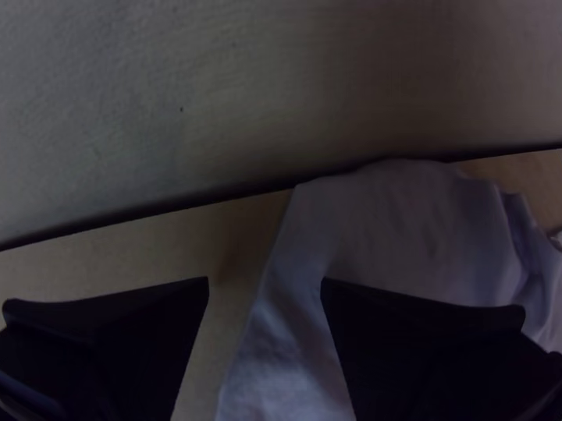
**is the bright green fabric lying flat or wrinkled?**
The fabric isn't bright green, it's a pale greyish lavender, and it has some wrinkles.

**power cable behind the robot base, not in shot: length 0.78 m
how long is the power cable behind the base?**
0.78 m

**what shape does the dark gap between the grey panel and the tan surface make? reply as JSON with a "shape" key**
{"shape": "straight line"}

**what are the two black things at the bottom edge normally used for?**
gripping and holding objects

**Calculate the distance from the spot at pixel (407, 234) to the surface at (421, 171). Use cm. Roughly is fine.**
About 4 centimetres apart.

